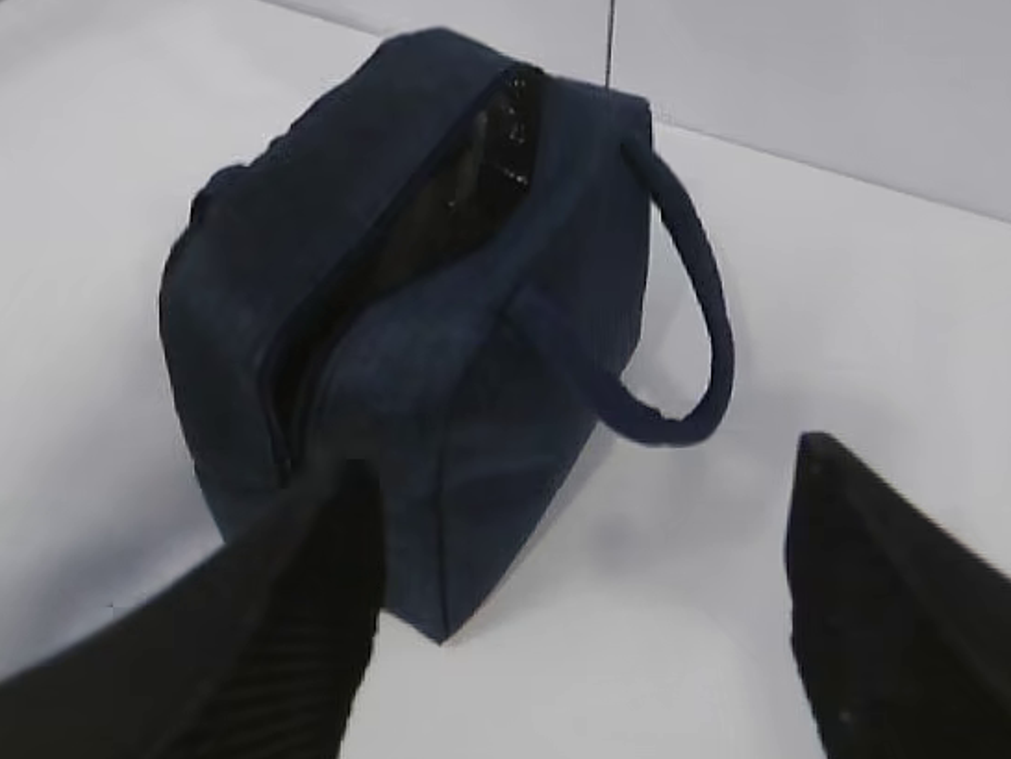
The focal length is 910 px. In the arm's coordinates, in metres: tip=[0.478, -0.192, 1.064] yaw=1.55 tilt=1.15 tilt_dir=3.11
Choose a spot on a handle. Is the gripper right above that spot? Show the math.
Handle: at (634, 419)
Where the gripper would land: below the picture
Gap right in the picture ≈ 0.028 m
Gap up in the picture ≈ 0.125 m
Picture right, in the arm's axes = (cos(yaw), sin(yaw)) = (cos(1.55), sin(1.55)) = (0.021, 1.000)
Picture up, in the arm's axes = (-sin(yaw), cos(yaw)) = (-1.000, 0.021)
Move = gap right * picture right + gap up * picture up = 0.028 * (0.021, 1.000) + 0.125 * (-1.000, 0.021) = (-0.124, 0.031) m
Target = tip + move = (0.478, -0.192) + (-0.124, 0.031) = (0.354, -0.161) m
Distance to move = sqrt((-0.124)^2 + 0.031^2) = 0.128 m
Lined up (within 0.02 m)? 0.128 >= 0.02, so no
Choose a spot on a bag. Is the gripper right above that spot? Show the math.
Bag: at (408, 293)
Where the gripper would land: below the picture
Gap right in the picture ≈ -0.052 m
Gap up in the picture ≈ 0.155 m
Picture right, in the arm's axes = (cos(yaw), sin(yaw)) = (cos(1.55), sin(1.55)) = (0.021, 1.000)
Picture up, in the arm's axes = (-sin(yaw), cos(yaw)) = (-1.000, 0.021)
Move = gap right * picture right + gap up * picture up = -0.052 * (0.021, 1.000) + 0.155 * (-1.000, 0.021) = (-0.156, -0.049) m
Target = tip + move = (0.478, -0.192) + (-0.156, -0.049) = (0.322, -0.241) m
Distance to move = sqrt((-0.156)^2 + (-0.049)^2) = 0.164 m
Lined up (within 0.02 m)? 0.164 >= 0.02, so no
